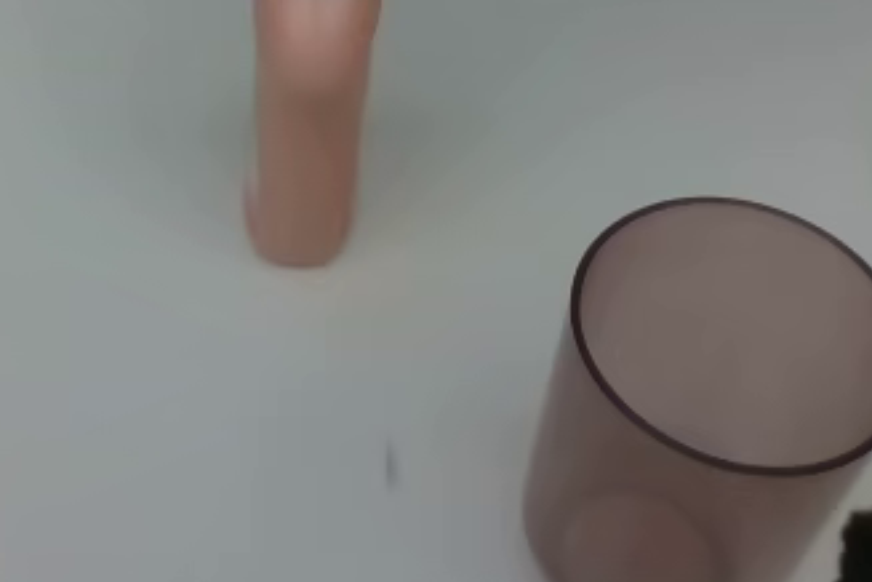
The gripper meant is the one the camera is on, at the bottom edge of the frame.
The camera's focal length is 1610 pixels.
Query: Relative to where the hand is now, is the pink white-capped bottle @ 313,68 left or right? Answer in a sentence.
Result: Measured against the claw, the pink white-capped bottle @ 313,68 lies right.
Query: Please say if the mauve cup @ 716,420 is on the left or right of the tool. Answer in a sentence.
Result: In the photo, the mauve cup @ 716,420 is found to the right of the gripper.
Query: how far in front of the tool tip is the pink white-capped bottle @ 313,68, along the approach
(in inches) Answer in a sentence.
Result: To be level with the pink white-capped bottle @ 313,68, the gripper must still advance 11.3 inches.
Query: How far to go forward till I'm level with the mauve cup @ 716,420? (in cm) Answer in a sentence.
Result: Only counting the approach direction, the mauve cup @ 716,420 is forward of the fingertip plane by 24.3 centimetres.
